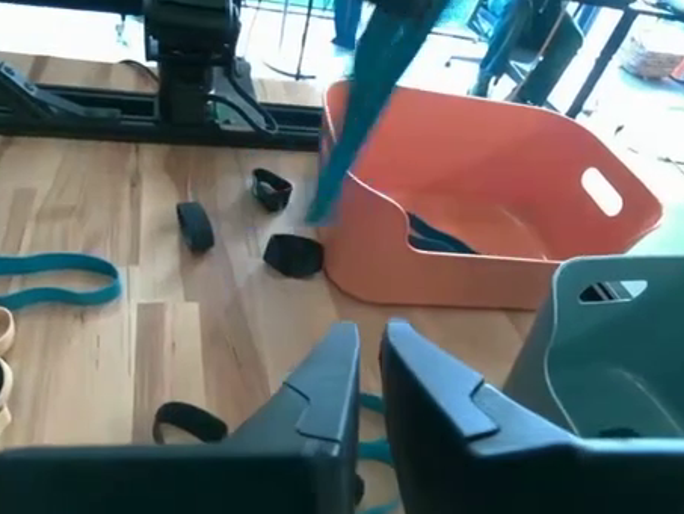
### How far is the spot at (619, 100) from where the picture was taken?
Close to 370.6 cm.

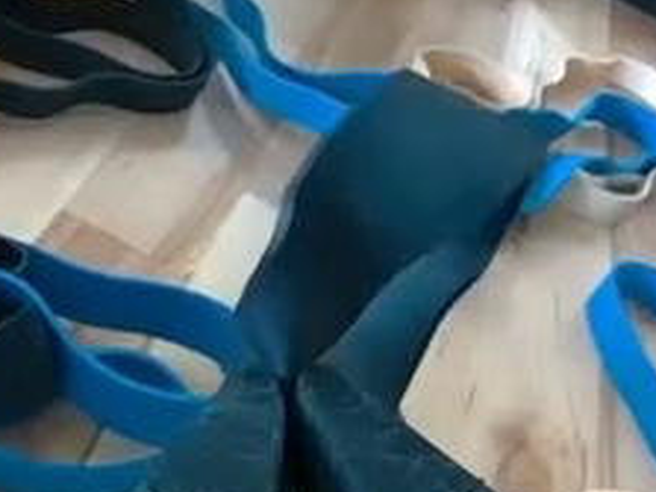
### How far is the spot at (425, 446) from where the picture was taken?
Close to 8.4 cm.

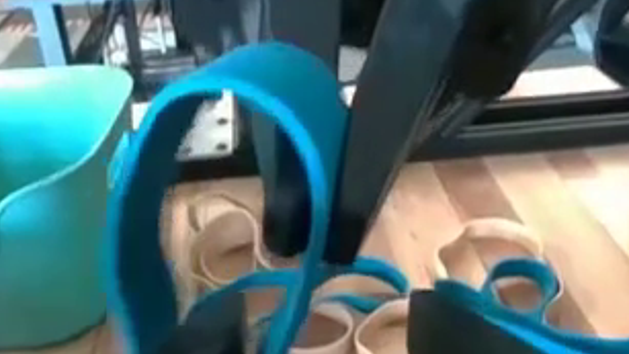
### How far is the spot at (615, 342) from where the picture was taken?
Close to 35.2 cm.

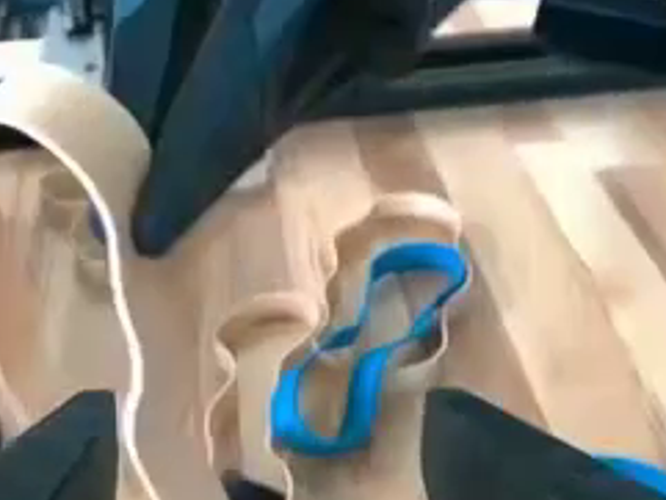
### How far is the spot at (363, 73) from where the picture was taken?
Close to 19.6 cm.

